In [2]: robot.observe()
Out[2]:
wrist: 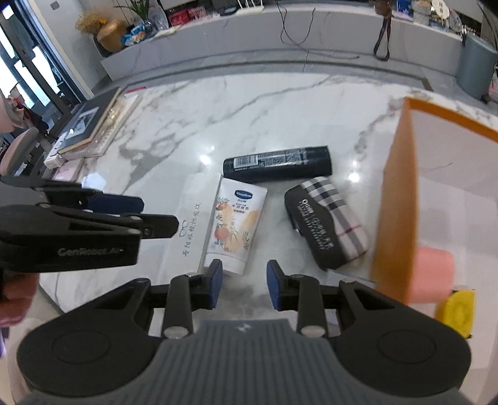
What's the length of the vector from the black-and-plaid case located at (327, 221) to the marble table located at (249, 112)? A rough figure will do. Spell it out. Twenty-five centimetres.
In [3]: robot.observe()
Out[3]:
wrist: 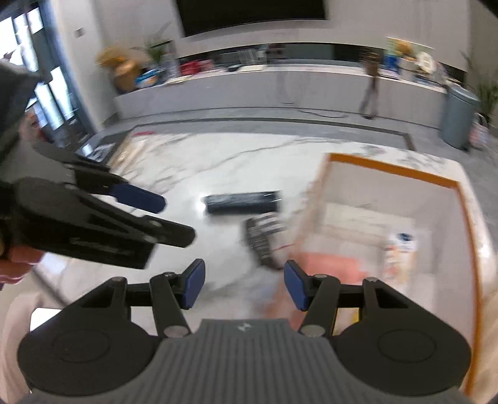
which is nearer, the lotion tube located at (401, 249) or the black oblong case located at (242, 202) The lotion tube.
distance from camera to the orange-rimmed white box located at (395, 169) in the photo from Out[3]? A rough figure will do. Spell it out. Twenty-nine centimetres.
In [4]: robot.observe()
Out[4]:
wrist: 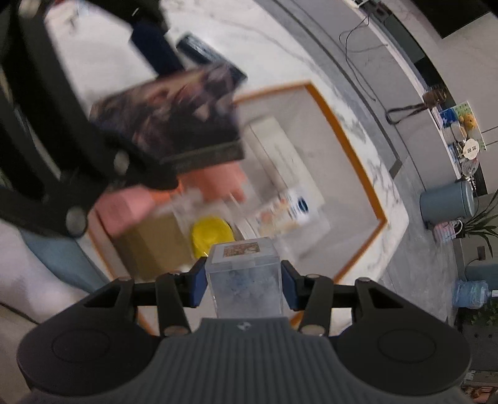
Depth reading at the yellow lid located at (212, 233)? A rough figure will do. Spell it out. Twenty-seven centimetres.
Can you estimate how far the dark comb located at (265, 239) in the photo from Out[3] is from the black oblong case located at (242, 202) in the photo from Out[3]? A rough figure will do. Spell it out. Nine centimetres.
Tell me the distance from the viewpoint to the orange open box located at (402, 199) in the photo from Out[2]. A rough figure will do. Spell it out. Sixteen centimetres.
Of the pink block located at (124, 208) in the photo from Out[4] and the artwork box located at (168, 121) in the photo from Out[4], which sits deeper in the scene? The pink block.
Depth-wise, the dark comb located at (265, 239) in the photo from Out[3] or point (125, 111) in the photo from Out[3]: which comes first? The dark comb located at (265, 239) in the photo from Out[3].
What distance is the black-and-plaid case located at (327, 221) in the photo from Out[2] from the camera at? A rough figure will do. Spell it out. Twenty-three centimetres.
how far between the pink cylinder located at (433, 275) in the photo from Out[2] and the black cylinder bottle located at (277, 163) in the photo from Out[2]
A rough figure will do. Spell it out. Twenty-one centimetres.
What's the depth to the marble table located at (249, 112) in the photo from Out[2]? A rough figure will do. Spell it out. Thirty-nine centimetres.
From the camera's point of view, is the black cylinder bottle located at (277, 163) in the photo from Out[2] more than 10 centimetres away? Yes.
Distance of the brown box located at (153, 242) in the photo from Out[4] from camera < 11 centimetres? No.
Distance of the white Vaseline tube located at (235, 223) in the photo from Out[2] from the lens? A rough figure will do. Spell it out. Twenty-five centimetres.
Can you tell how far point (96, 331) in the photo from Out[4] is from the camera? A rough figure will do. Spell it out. Five centimetres.
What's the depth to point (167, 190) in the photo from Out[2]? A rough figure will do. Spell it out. Thirty-four centimetres.
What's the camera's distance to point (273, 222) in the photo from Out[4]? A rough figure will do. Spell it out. Twenty-nine centimetres.
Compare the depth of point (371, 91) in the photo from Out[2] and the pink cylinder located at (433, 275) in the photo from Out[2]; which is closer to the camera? The pink cylinder located at (433, 275) in the photo from Out[2].
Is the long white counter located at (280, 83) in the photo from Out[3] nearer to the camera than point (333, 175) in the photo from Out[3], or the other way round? Point (333, 175) in the photo from Out[3].
